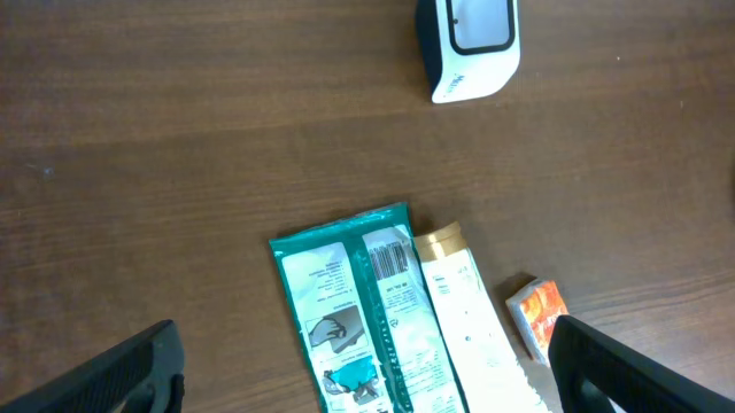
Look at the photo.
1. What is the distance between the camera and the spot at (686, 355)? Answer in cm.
44.4 cm.
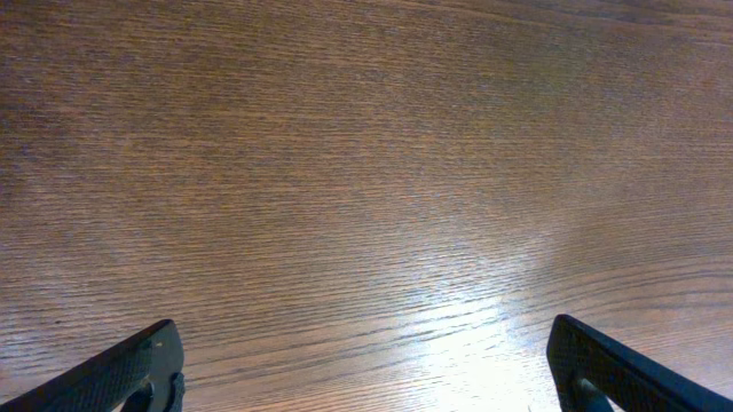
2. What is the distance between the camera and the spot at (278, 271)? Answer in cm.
16.2 cm.
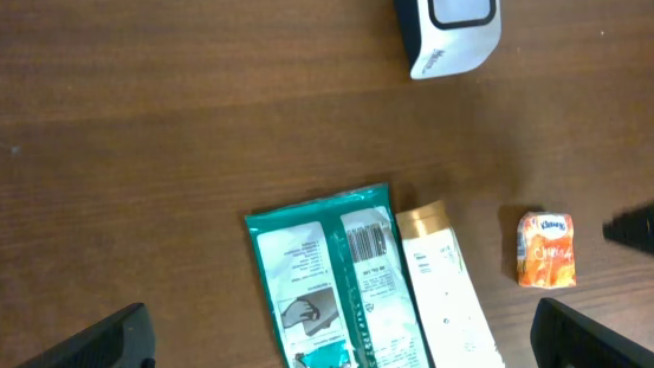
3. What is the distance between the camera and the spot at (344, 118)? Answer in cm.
40.1 cm.
